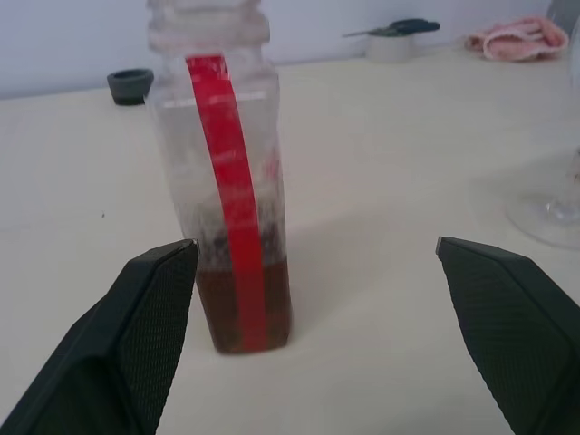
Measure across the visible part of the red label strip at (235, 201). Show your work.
Physical span ≈ 1.2 cm
Endpoints: (222, 204), (254, 198)
Span in the image = √((254 - 222)² + (204 - 198)²) = 33 px
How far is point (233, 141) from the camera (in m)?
0.127
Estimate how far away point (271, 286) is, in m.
0.163
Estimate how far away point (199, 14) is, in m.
0.115
